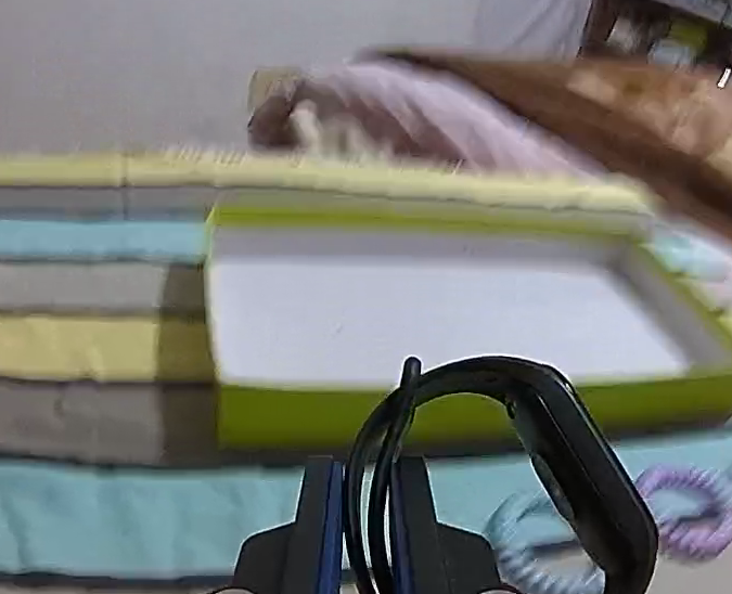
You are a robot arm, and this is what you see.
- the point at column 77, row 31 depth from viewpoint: 1146 mm.
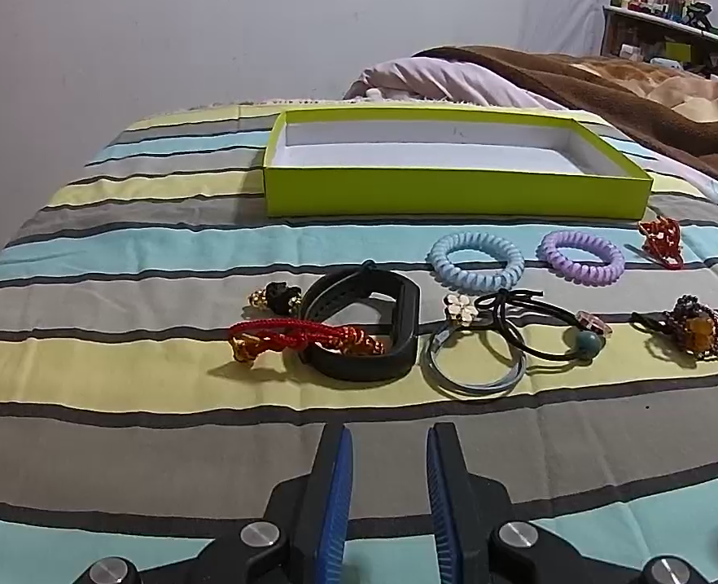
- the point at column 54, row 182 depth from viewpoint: 1170 mm.
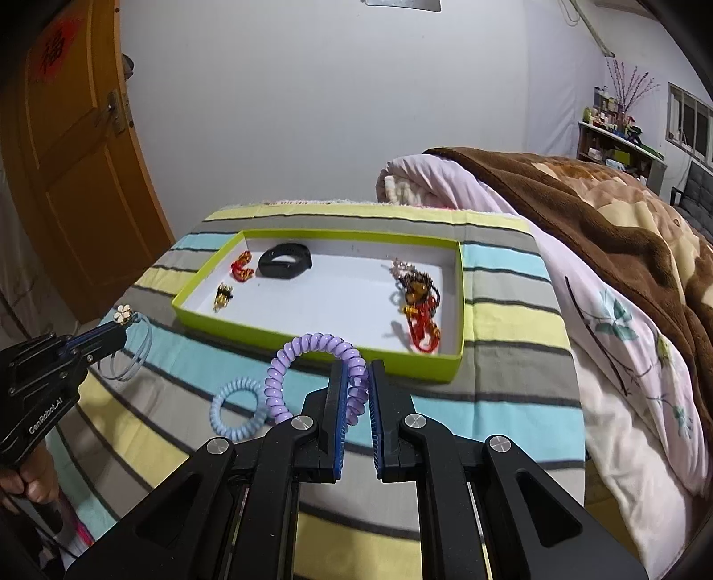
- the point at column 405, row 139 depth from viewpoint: 1214 mm.
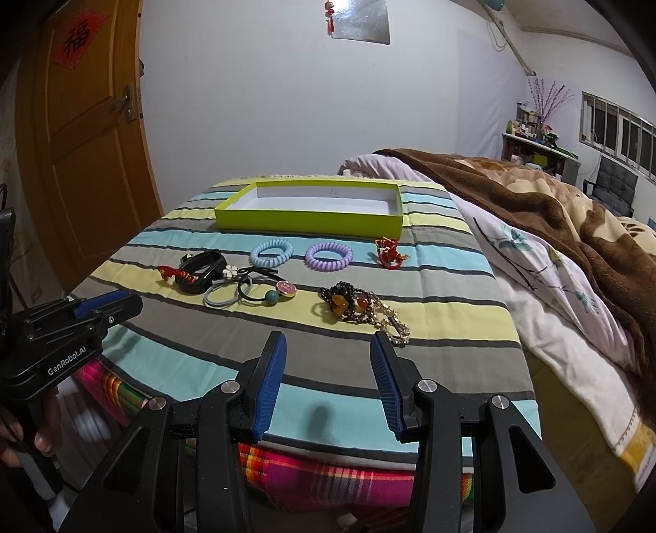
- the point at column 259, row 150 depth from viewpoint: 1288 mm.
